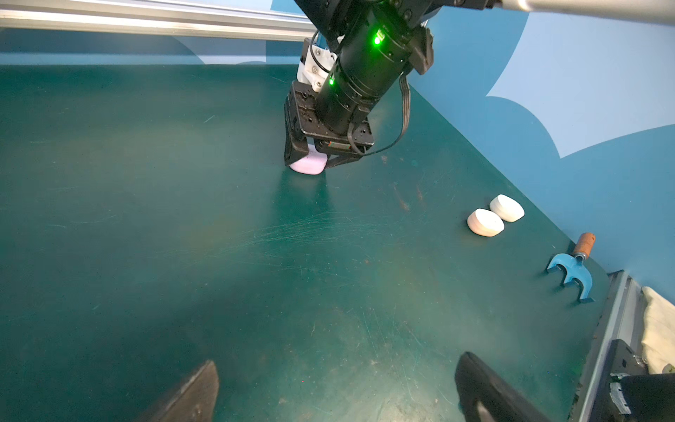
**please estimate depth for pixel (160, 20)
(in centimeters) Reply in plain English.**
Relative to the camera, pixel (160, 20) sits at a depth of 31.9 centimeters.

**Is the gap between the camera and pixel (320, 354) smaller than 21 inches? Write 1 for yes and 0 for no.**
1

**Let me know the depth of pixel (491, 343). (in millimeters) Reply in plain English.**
In this image, the depth of pixel (491, 343) is roughly 312 millimeters.

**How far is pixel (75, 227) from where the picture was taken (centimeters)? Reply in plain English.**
From the lens, pixel (75, 227) is about 23.2 centimeters away.

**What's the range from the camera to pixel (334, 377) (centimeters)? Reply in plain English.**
From where the picture was taken, pixel (334, 377) is about 23.5 centimeters away.

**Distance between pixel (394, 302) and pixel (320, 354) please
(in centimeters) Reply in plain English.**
Straight-line distance, pixel (394, 302) to pixel (320, 354): 11.2 centimeters.

